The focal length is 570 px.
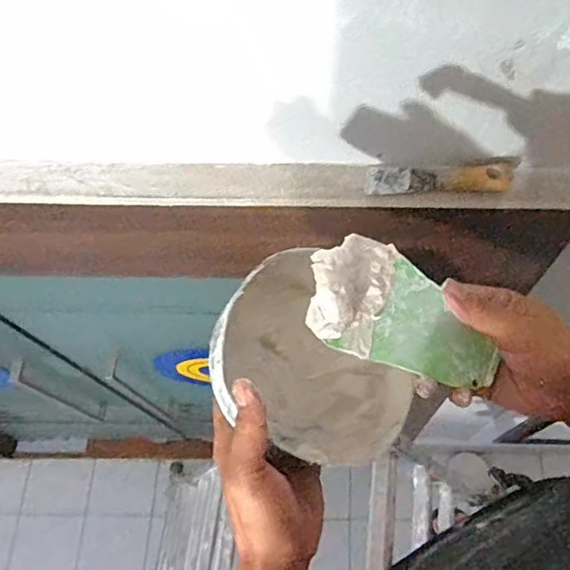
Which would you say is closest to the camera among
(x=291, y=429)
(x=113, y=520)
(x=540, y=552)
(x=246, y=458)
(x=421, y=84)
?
(x=540, y=552)

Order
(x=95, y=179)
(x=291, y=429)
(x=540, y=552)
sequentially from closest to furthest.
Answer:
(x=540, y=552), (x=291, y=429), (x=95, y=179)

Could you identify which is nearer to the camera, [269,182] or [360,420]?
[360,420]

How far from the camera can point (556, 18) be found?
426mm

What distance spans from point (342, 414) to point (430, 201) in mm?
262

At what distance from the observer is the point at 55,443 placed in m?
2.655

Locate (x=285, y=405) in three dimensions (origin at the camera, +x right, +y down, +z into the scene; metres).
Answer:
(0.004, 0.096, 0.462)

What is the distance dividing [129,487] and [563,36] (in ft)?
8.304

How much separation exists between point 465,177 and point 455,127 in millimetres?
61

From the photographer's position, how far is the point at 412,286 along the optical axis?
1.294ft

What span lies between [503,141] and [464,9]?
0.574 feet

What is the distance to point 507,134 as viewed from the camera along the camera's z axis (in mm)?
553

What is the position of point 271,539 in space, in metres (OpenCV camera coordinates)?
(-0.006, 0.167, 0.384)

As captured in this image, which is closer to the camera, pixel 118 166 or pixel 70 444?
pixel 118 166

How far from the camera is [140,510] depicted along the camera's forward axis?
2522 millimetres

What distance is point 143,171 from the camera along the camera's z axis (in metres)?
0.646

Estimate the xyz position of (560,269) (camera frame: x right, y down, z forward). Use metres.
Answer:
(0.472, -0.028, 0.915)

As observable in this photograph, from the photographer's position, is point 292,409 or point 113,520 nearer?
point 292,409

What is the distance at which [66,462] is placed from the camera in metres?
2.675

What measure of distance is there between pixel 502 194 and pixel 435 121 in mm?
118

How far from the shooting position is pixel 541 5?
1.365 ft

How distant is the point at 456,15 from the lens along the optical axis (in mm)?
435

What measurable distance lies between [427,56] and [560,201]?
0.776 ft
